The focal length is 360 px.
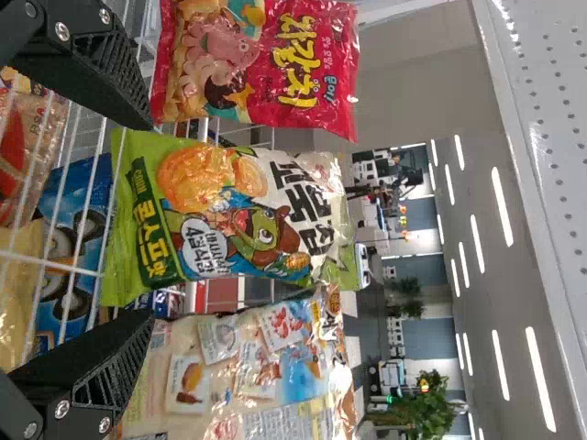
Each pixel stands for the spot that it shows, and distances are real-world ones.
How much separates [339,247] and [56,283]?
286mm

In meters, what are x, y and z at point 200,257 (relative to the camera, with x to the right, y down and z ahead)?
(-0.080, 0.032, 0.297)

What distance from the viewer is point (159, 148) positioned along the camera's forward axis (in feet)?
1.081

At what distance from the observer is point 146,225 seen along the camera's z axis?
299 millimetres

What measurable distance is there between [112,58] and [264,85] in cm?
28.9

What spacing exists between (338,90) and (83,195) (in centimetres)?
30.7

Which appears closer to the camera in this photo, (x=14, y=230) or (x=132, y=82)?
(x=132, y=82)

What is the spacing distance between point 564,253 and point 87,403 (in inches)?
13.44

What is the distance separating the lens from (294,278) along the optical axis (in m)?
0.335

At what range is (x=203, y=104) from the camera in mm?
387

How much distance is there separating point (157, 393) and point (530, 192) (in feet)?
1.149

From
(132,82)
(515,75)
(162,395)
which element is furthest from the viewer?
(515,75)

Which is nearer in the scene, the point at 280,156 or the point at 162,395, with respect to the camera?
the point at 162,395

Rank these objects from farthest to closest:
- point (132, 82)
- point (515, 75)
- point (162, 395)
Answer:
point (515, 75), point (162, 395), point (132, 82)

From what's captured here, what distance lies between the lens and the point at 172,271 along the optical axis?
29.0 centimetres

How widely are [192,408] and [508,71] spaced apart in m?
0.428

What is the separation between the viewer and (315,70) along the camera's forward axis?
1.325 feet

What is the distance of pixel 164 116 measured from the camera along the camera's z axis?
1.275 ft

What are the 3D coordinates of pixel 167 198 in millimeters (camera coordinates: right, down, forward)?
(-111, -17, 308)

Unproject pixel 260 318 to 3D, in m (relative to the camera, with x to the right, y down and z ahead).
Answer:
(-0.030, 0.083, 0.298)

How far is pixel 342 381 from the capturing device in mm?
312

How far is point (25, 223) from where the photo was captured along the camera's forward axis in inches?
12.78
